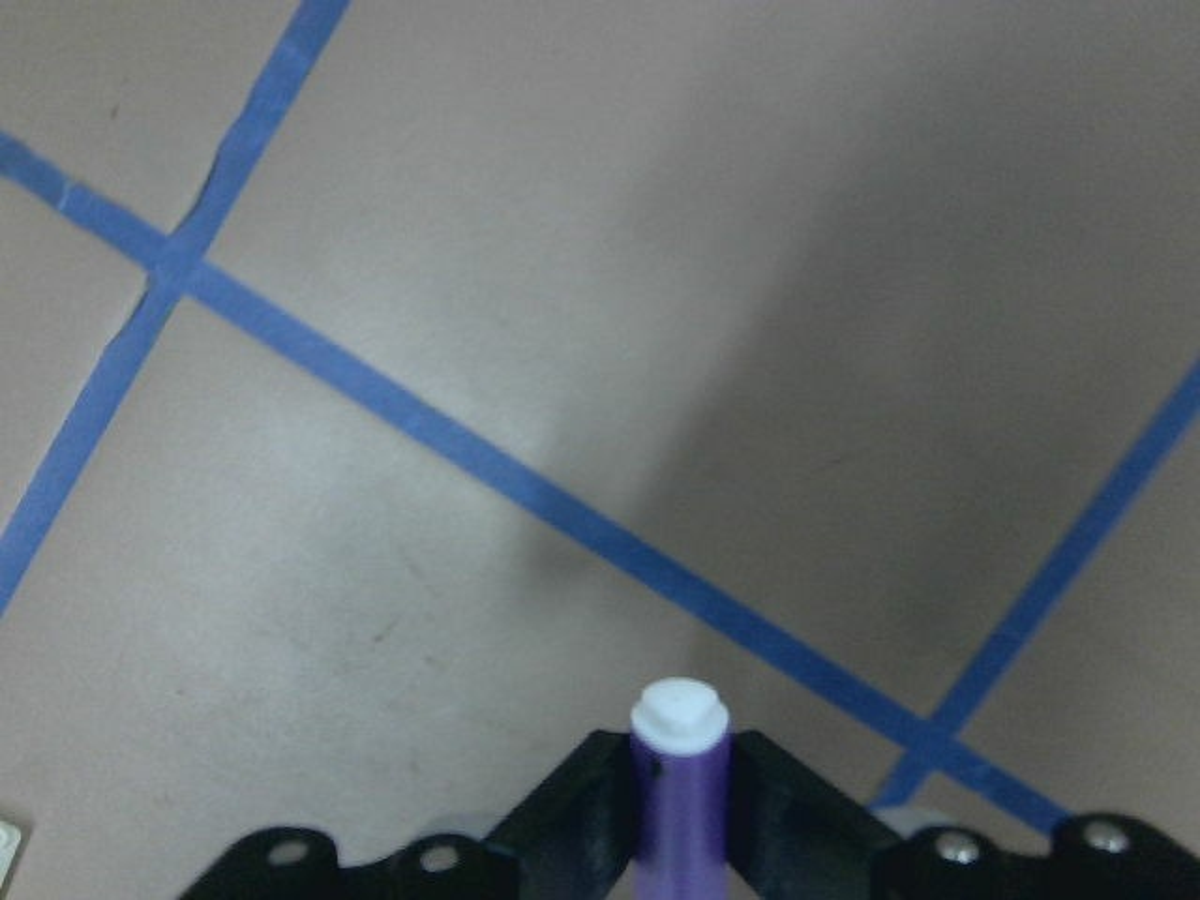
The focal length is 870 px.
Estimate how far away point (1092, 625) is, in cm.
23.9
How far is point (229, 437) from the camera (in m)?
0.228
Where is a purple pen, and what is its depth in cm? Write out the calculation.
Pixel: (681, 717)
Edges: (640, 788), (726, 788)
Size in the image = 726 − 640 = 86 px
Real size ≈ 1.3 cm
Distance from the camera = focal length × real size / size in the image = 870 × 1.3 / 86 = 13.2 cm
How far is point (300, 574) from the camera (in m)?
0.234
